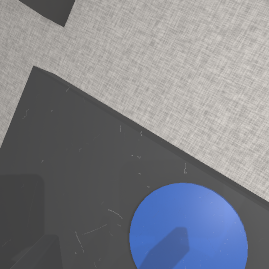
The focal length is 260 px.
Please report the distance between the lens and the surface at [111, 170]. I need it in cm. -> about 21.6 cm
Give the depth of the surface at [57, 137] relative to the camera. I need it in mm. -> about 243 mm
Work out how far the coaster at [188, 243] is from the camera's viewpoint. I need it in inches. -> about 7.0 in
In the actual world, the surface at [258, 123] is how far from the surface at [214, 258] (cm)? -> about 87.9 cm
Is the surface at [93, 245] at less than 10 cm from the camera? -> nope
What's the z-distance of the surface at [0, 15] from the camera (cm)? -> about 158.2 cm
